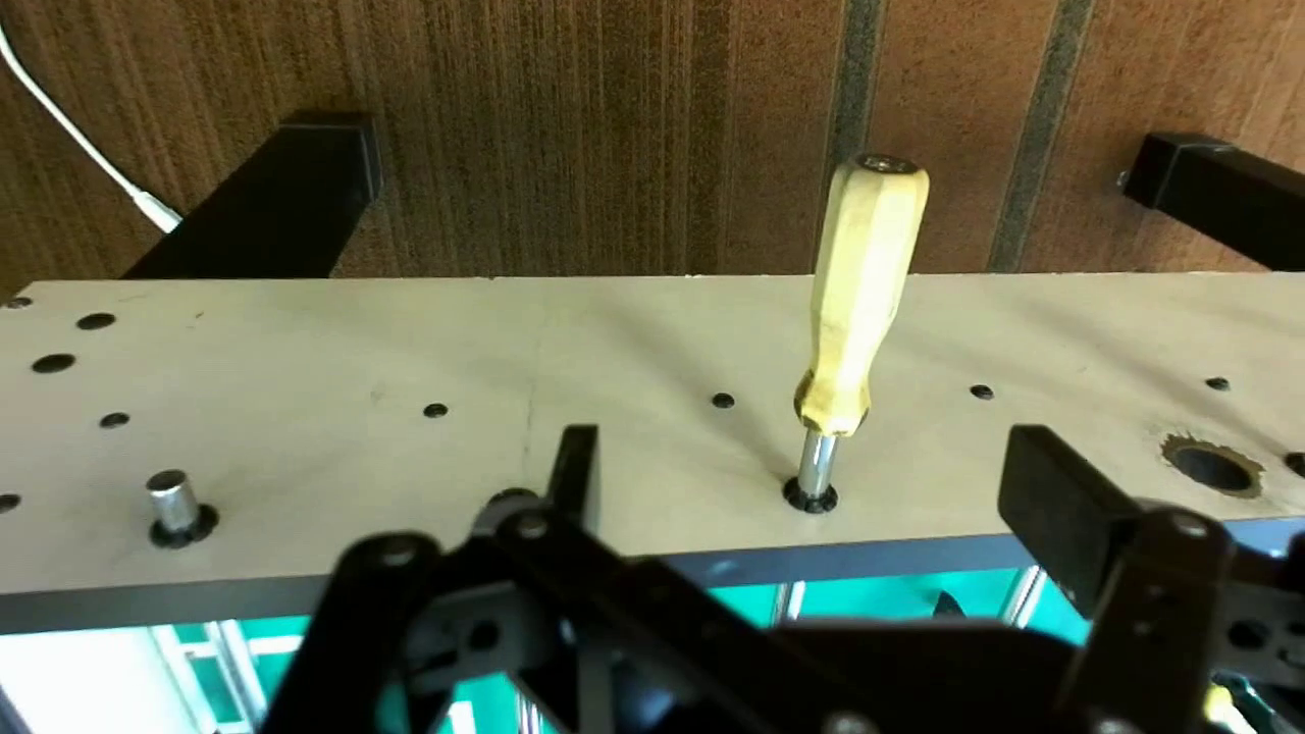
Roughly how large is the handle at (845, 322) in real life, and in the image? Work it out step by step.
Real size ~ 12.2 cm
Opposite edges: (818, 432), (887, 156)
Size in the image = sqrt((887 - 818)**2 + (432 - 156)**2) = 284 px
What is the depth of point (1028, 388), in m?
0.467
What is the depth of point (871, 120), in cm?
111.1
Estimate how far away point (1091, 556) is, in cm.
12.8
